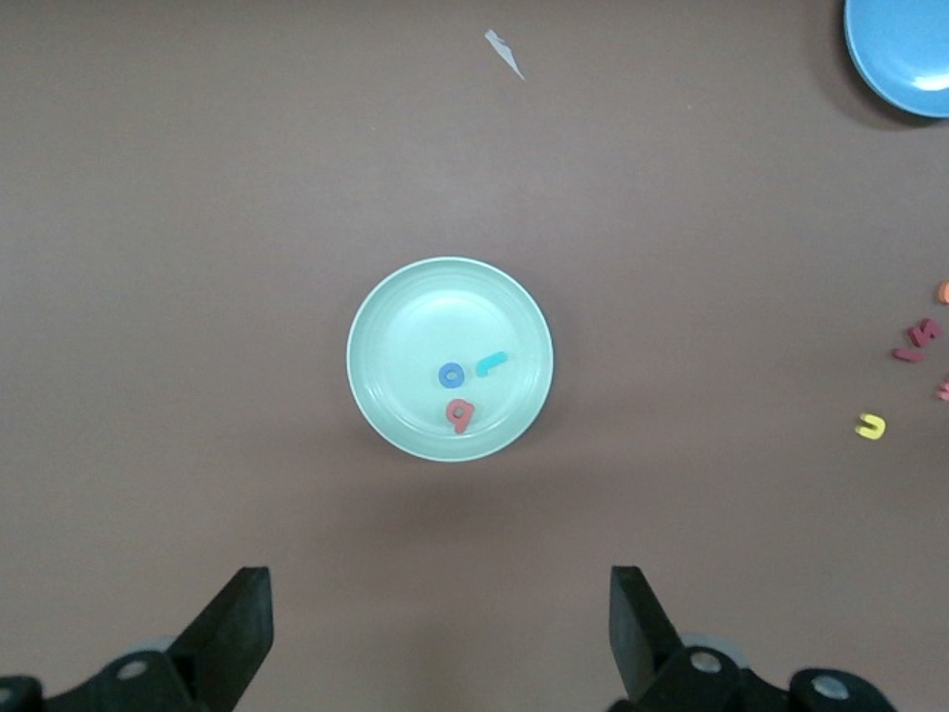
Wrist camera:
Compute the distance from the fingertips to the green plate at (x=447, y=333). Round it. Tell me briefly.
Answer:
Distance is 16in.
